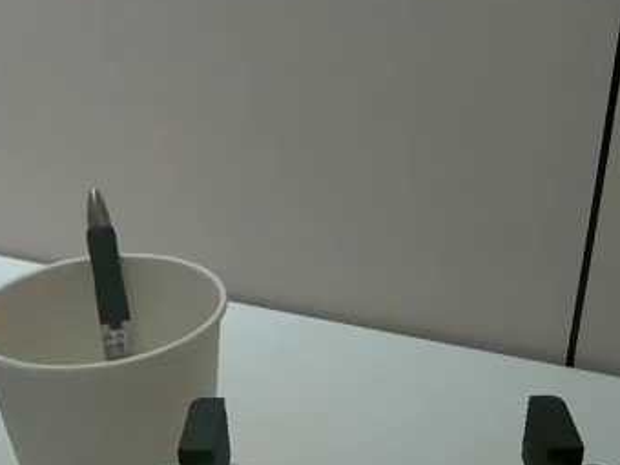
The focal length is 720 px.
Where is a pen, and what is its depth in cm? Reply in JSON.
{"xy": [99, 228], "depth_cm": 28.2}
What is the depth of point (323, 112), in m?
0.433
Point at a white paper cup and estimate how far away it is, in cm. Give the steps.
Location: (86, 420)
Opposite edges: (17, 454), (216, 377)
Span in the image = sqrt((216 - 17)^2 + (454 - 377)^2) = 213 px
Real span: about 7.1 cm
Distance from the camera = focal length * real span / span in the image = 720 * 7.1 / 213 = 24.0 cm
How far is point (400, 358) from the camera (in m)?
0.445
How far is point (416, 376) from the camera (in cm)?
42.8
